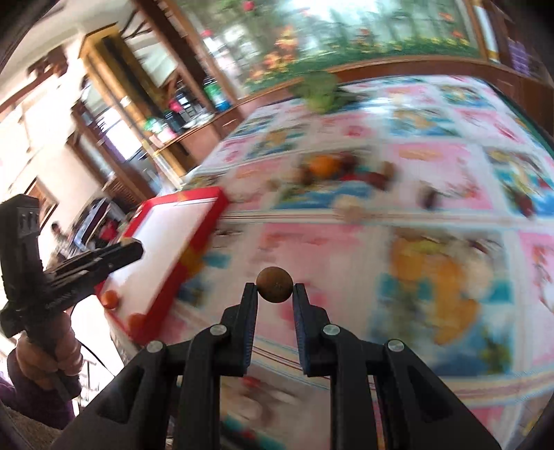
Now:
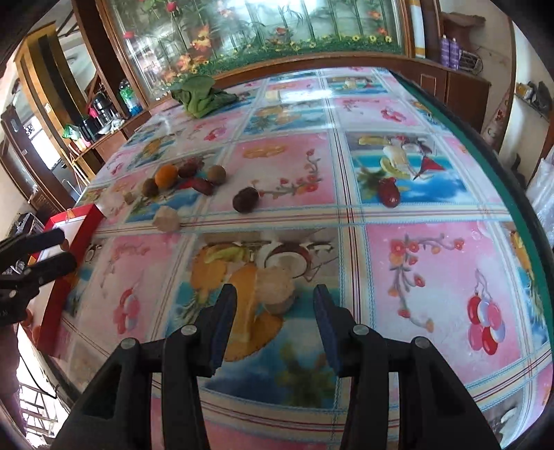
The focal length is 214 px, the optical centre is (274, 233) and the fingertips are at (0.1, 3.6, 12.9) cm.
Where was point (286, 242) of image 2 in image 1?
[469, 240]
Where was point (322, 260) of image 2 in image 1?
[496, 257]
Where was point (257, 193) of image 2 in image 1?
[433, 193]
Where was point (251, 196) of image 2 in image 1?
[429, 196]
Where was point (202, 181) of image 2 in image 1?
[374, 175]
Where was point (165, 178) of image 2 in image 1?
[325, 168]
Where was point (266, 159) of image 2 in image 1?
[424, 162]
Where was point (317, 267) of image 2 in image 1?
[495, 262]
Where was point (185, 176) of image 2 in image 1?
[345, 168]
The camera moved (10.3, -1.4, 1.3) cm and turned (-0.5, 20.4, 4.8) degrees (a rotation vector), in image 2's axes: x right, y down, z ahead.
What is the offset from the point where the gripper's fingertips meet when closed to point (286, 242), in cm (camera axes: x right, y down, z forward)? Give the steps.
In image 1: (469, 240)
Lens distortion: too large to triangulate
Depth by eye ~ 16.0 cm
Right of the camera = (x - centre x) * depth / focal length = (286 - 274) * 16.0 / 214 = 0.9 cm
Down from the camera = (y - centre y) * depth / focal length = (242 - 233) * 16.0 / 214 = 0.7 cm
Offset = (right, down, depth) - fingertips = (0.9, 0.7, 16.0) - (0.1, 3.6, 12.9) = (0.8, -2.9, 3.1) cm
Would closing now pinch that exact spot? no
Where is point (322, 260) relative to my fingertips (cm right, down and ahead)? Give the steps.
In image 1: (496, 257)
Lens distortion: too large to triangulate
Depth by eye ~ 14.3 cm
Right of the camera = (x - centre x) * depth / focal length = (322 - 274) * 14.3 / 214 = 3.2 cm
Down from the camera = (y - centre y) * depth / focal length = (260 - 233) * 14.3 / 214 = 1.8 cm
Offset = (right, down, depth) - fingertips = (3.2, 1.8, 14.3) - (0.1, 3.6, 12.9) = (3.1, -1.8, 1.4) cm
Would closing now pinch that exact spot? no
